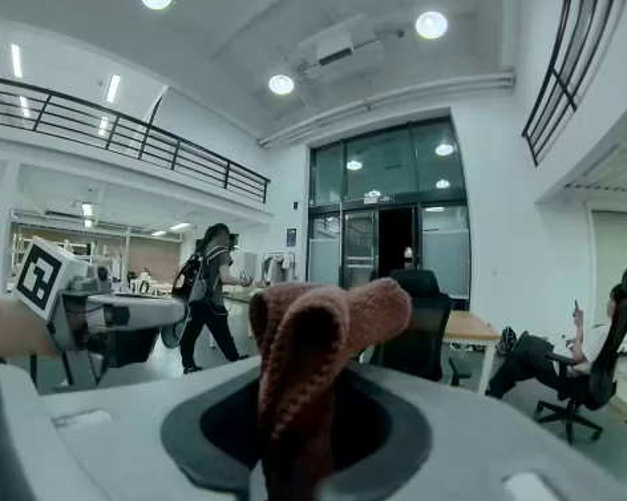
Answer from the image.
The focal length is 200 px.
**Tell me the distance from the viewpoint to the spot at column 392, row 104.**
3.73 m

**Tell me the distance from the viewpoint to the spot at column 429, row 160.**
3.73 m

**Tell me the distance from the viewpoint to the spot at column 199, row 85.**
3.44 m

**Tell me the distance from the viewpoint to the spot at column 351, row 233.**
4.41 m

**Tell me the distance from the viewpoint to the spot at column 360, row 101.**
3.74 m

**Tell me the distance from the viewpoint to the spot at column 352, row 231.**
4.41 m

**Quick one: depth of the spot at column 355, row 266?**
4.28 m

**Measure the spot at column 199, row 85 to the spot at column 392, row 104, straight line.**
4.27 m

